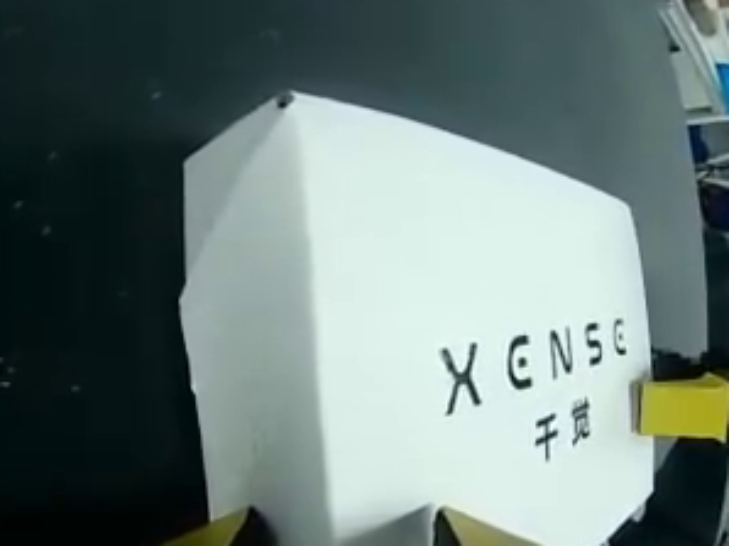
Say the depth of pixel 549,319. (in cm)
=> Roughly 15.6 cm from the viewpoint.
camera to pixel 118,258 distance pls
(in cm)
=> Its depth is about 10.5 cm.
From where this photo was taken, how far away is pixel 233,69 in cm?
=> 13.0 cm.
